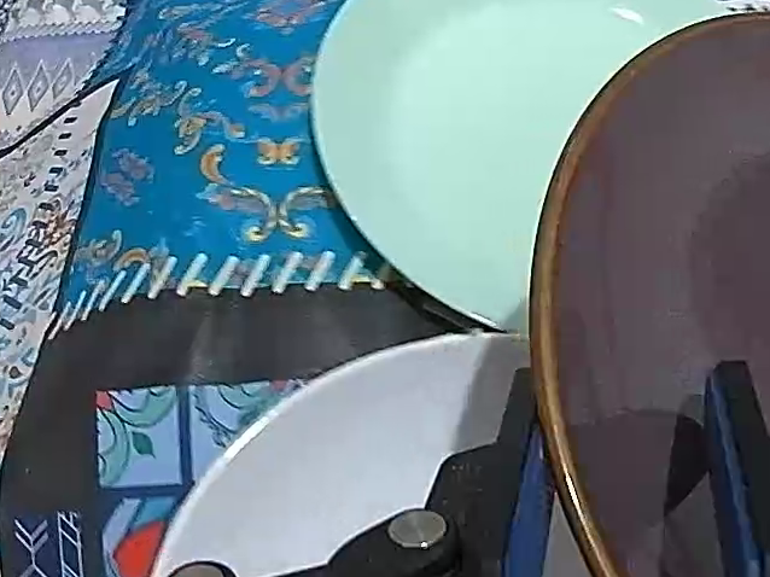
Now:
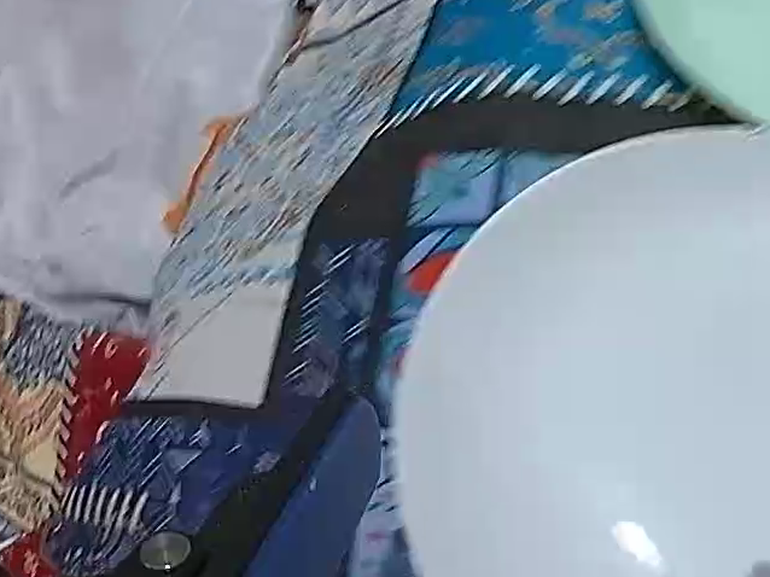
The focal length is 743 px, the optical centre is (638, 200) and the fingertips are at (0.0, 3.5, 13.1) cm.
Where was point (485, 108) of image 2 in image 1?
[156, 313]
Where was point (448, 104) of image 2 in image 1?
[115, 306]
